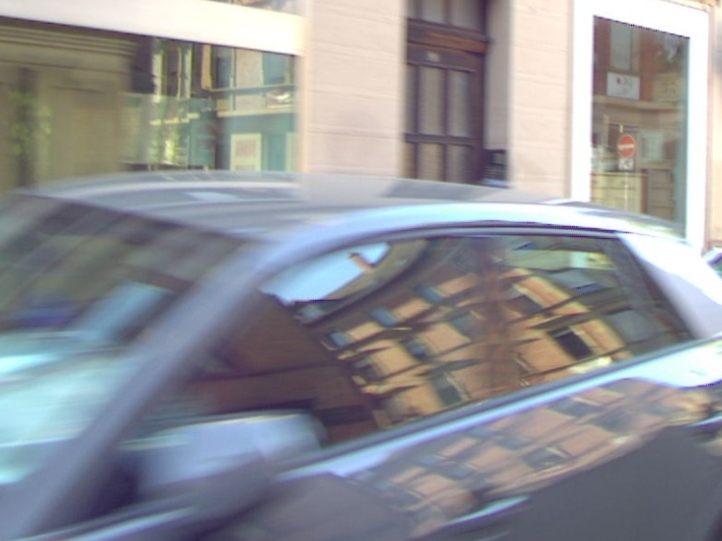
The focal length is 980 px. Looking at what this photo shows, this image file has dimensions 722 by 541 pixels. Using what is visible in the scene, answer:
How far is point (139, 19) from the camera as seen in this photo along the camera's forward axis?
556cm

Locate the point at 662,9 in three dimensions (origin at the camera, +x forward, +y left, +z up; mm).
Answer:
(9084, -2807, 2349)

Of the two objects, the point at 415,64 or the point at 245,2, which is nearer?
the point at 245,2

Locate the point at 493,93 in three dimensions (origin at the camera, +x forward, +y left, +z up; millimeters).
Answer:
(7913, -1073, 1387)

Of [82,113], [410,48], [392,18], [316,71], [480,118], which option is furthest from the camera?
[480,118]

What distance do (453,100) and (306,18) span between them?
7.51 ft

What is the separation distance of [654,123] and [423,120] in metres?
2.80

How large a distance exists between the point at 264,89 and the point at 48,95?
64.9 inches

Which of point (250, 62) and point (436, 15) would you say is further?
point (436, 15)

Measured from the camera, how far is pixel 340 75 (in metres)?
6.61

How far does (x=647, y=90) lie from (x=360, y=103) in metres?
4.42

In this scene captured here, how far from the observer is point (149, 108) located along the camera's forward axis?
6.07 meters

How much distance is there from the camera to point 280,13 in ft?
20.4

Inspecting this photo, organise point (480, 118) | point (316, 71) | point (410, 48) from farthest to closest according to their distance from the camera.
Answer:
1. point (480, 118)
2. point (410, 48)
3. point (316, 71)

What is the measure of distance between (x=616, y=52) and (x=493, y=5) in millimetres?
2861

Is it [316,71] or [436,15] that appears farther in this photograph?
[436,15]

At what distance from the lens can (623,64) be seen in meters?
10.2

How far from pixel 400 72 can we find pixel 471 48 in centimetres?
83

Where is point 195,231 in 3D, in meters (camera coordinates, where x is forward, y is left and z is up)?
(2.05, 0.35, 0.08)

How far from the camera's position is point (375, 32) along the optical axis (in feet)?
22.3

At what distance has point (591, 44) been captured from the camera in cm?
839

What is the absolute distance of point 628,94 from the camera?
10155 mm

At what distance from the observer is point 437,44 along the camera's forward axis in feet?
24.8
